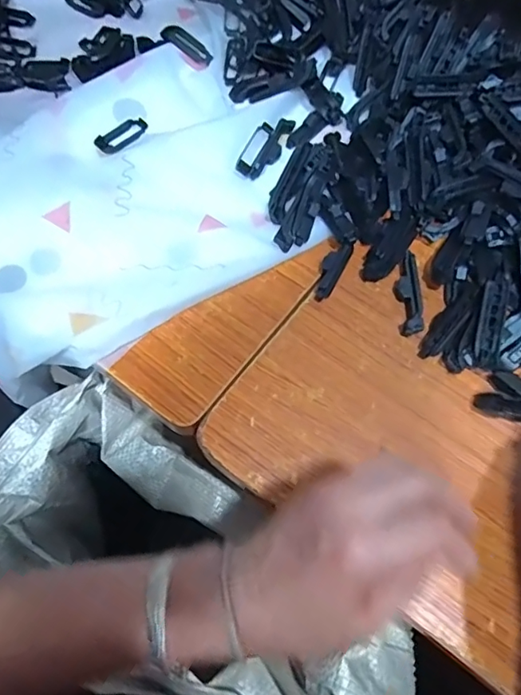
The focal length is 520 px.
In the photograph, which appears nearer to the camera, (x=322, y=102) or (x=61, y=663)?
(x=61, y=663)

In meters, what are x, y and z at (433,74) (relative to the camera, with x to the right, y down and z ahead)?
(0.156, -0.246, 0.470)

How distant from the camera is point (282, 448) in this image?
0.393m

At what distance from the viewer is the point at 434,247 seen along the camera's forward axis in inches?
18.04

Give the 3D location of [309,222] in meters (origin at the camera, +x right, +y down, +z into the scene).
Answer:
(0.043, -0.109, 0.452)

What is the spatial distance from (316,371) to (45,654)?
0.257m

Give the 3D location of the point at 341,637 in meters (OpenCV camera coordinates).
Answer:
(0.040, 0.144, 0.258)

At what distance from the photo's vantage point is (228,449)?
392 millimetres

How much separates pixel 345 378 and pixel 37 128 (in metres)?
0.354

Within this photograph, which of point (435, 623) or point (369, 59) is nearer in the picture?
point (435, 623)

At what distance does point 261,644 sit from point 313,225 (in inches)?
12.84

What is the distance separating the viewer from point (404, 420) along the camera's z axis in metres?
0.400

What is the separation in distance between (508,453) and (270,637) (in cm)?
23.4

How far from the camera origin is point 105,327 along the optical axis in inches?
16.30

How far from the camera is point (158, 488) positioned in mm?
490

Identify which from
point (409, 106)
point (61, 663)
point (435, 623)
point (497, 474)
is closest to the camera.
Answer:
point (61, 663)

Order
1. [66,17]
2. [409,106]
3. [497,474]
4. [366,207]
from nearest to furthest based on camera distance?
1. [497,474]
2. [366,207]
3. [409,106]
4. [66,17]

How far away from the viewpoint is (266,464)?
388mm

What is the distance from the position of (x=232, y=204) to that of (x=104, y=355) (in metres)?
0.176

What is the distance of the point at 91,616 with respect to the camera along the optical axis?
267 mm

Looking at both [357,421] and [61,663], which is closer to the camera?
[61,663]

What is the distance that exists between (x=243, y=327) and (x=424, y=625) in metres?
0.252

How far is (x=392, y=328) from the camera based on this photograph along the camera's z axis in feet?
1.415
